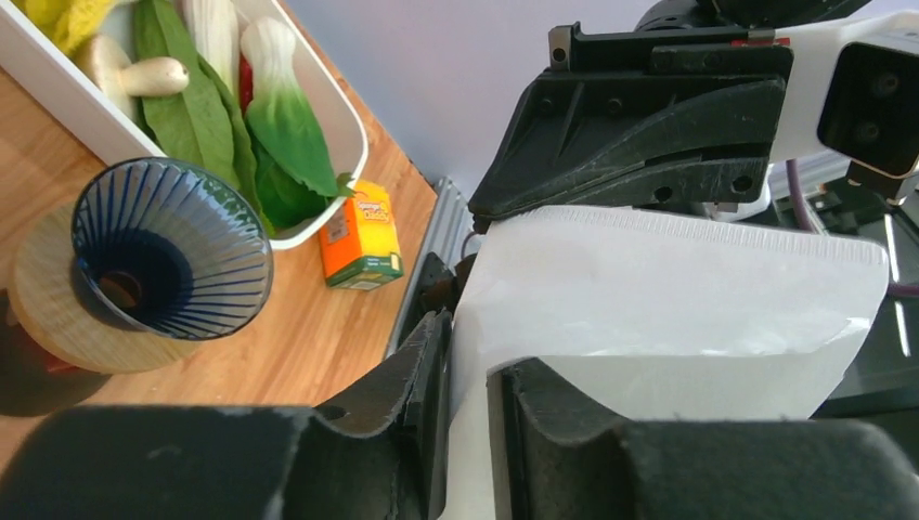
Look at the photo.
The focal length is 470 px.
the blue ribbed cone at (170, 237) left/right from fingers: Left: 17.0 cm.
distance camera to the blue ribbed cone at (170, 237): 26.8 cm.
